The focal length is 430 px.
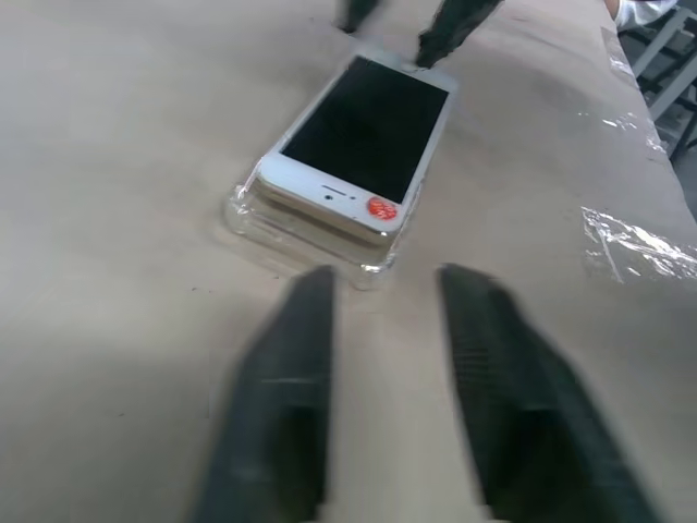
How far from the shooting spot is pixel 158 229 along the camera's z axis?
0.424 ft

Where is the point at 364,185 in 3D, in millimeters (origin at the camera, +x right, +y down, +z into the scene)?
(5, -27, 149)

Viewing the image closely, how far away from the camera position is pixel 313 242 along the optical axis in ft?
0.454

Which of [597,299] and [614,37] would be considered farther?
[614,37]

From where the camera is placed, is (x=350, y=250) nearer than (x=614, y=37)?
Yes

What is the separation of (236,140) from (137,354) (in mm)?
93

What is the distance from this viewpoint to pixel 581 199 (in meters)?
0.206

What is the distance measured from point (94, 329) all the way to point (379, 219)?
8.6cm

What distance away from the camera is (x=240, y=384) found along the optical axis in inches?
2.52

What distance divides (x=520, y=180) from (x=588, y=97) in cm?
14.4

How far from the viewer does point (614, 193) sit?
219 mm

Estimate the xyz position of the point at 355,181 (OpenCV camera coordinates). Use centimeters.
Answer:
(0.2, -2.8, 14.9)

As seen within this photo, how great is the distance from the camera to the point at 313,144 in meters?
0.156

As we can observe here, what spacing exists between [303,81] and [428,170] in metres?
0.073

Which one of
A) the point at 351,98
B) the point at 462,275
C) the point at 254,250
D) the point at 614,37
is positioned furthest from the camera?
the point at 614,37

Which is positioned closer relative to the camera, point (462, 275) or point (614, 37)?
point (462, 275)

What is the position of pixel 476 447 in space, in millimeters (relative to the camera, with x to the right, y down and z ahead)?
(22, 32, 75)

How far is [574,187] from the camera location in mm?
211

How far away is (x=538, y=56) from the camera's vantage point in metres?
0.314

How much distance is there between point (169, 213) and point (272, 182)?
0.034 meters

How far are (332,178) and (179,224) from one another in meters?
0.052

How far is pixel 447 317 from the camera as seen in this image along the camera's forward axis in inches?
3.60

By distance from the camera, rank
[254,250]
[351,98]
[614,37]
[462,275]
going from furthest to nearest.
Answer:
[614,37] > [351,98] > [254,250] > [462,275]
